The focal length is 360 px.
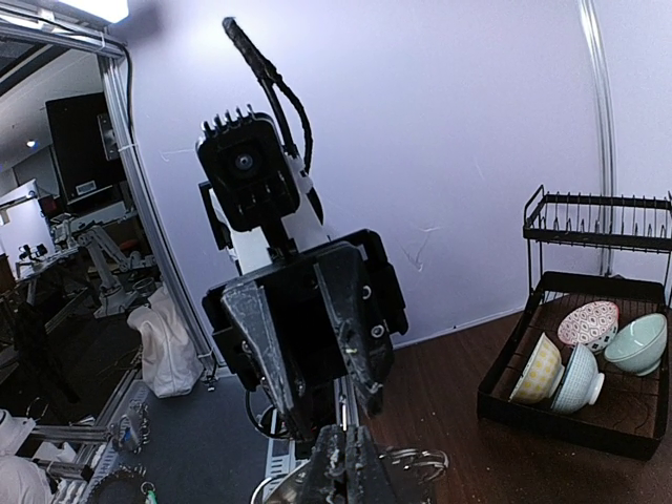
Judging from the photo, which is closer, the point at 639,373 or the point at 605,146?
the point at 639,373

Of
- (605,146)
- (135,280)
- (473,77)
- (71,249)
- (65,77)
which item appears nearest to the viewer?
(473,77)

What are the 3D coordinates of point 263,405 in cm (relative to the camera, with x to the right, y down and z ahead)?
(-14.8, 29.8, 62.4)

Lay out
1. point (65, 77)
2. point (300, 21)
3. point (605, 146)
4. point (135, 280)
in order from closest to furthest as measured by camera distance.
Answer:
point (300, 21), point (605, 146), point (135, 280), point (65, 77)

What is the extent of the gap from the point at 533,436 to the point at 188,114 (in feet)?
2.601

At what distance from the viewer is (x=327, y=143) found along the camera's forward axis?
641 millimetres

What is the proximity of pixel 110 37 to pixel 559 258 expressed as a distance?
1066mm

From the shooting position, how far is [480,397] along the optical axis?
0.450 meters

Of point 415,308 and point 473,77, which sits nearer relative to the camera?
point 473,77

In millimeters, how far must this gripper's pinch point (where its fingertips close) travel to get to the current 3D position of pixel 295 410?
19

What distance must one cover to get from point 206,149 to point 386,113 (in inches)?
21.80

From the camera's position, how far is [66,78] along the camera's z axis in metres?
2.574

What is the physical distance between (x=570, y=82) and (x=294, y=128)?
1.997 ft

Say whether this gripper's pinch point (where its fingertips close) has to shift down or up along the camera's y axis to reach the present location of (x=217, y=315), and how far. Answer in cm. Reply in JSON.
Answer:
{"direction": "up", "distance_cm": 2.0}

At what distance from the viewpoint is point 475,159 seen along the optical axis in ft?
2.184

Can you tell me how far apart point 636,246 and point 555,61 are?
1.495 ft

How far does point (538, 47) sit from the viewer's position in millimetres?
588

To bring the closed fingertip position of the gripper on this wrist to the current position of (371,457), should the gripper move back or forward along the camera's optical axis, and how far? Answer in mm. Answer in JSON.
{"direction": "back", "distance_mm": 20}

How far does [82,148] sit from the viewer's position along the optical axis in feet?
2.005

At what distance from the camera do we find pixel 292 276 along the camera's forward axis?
173 mm

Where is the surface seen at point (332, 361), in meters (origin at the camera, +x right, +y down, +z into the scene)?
(-0.004, 0.059, 0.180)

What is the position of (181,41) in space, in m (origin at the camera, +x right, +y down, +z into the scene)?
(-0.300, -0.389, 0.547)

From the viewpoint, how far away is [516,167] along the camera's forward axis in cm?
67.5

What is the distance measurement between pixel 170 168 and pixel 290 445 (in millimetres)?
549

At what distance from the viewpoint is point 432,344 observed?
69.0 cm

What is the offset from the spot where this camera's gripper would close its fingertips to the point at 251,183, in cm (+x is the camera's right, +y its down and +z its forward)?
(-4.1, -8.4, 6.0)

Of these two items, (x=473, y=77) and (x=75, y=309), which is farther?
(x=75, y=309)
